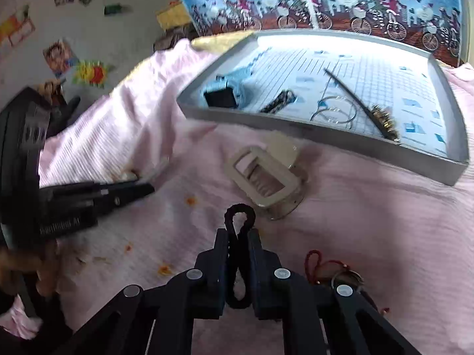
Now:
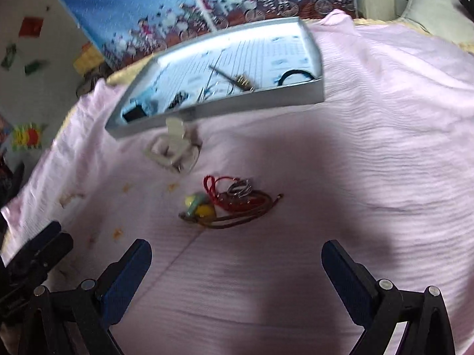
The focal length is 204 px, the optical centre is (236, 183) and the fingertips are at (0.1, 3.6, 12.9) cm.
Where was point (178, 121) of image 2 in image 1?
[286, 142]
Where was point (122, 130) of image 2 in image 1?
[198, 110]
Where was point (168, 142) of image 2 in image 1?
[261, 160]
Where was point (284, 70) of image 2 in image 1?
[418, 118]
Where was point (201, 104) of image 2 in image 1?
[323, 127]
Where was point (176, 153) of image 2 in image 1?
[273, 189]
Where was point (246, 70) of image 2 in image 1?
[374, 96]
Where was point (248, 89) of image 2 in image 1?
[390, 136]
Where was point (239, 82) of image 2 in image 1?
[377, 118]
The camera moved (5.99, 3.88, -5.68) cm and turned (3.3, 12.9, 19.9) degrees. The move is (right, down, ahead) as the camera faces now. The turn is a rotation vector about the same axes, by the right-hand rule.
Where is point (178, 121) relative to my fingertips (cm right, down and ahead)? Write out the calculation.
In image 1: (286, 142)
Lens distortion: too large to triangulate
Depth: about 20.6 cm
Right of the camera: about -6.3 cm
Down from the camera: about -6.7 cm
From the fingertips = (right, down, depth) - fingertips = (-6.3, -6.7, 20.6) - (0.1, 3.6, 12.9) = (-6.4, -10.3, 7.7) cm
Is that point where the fingertips would close? no
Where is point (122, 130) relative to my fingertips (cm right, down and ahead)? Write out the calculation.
In image 1: (198, 110)
Lens distortion: too large to triangulate
Depth: about 28.2 cm
Right of the camera: about -18.4 cm
Down from the camera: about -8.6 cm
From the fingertips = (right, down, depth) - fingertips = (-18.4, -8.6, 28.2) - (0.1, 3.6, 12.9) = (-18.5, -12.2, 15.3) cm
Is that point where the fingertips would close? no
